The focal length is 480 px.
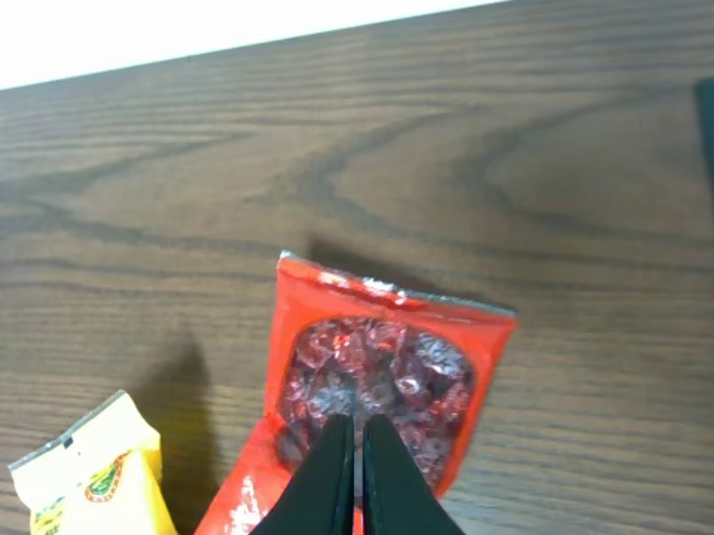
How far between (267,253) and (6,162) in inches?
9.09

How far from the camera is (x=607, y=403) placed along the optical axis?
0.205 metres

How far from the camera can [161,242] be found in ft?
0.950

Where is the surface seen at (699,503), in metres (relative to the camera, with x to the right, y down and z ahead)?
(0.134, 0.093, 0.188)

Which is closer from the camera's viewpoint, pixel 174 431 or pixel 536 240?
pixel 536 240

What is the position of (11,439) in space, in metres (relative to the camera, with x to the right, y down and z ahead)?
(-0.208, 0.103, 0.287)

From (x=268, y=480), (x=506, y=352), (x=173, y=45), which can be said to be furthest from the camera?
(x=173, y=45)

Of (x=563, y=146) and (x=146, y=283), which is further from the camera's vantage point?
(x=146, y=283)

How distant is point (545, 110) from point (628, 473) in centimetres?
17.1

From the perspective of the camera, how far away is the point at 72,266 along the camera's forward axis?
12.02 inches

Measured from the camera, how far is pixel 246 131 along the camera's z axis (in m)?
0.292

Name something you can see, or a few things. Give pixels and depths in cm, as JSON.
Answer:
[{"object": "red packet", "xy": [381, 357], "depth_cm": 20.4}]

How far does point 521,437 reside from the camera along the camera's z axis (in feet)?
0.693

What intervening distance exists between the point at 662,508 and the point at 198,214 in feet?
0.882

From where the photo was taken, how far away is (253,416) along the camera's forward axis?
24.7 centimetres

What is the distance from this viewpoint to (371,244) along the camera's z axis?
0.252 metres

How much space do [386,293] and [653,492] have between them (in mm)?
135

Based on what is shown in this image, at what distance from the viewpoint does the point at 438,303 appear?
222 millimetres
